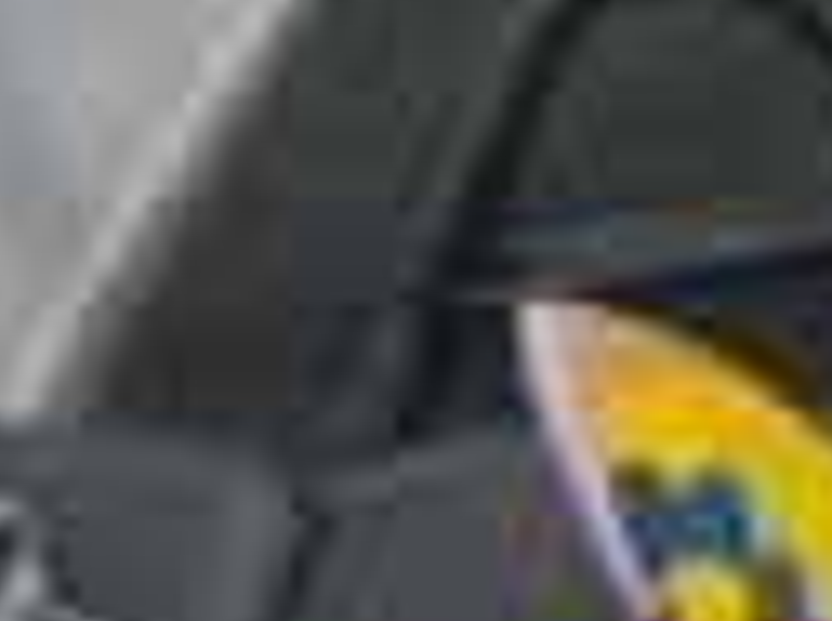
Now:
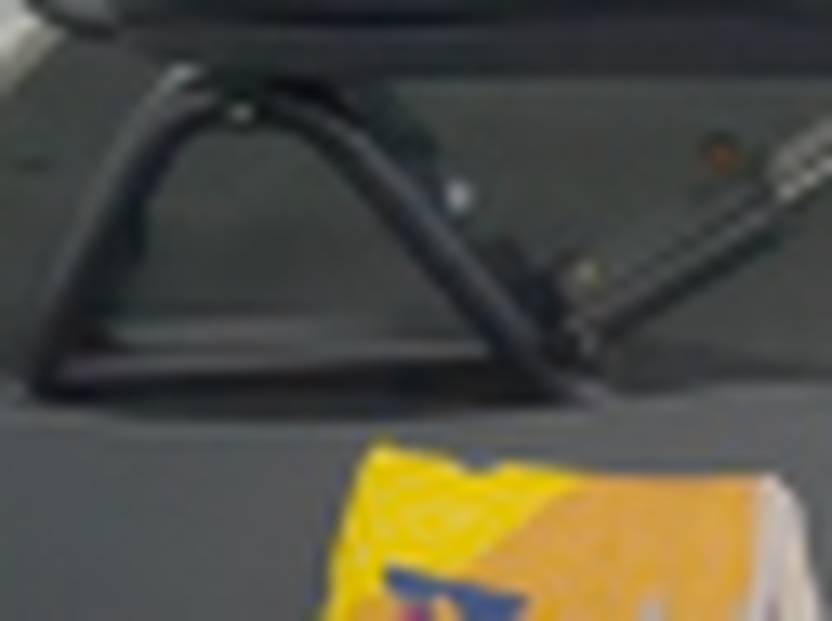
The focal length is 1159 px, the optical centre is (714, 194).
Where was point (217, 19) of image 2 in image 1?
out of view
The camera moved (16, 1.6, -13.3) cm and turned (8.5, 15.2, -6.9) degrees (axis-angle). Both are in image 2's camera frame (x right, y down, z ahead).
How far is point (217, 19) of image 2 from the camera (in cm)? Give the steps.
Same point in image 1: out of view, so can't triangulate
Depth by eye ≈ 77.5 cm
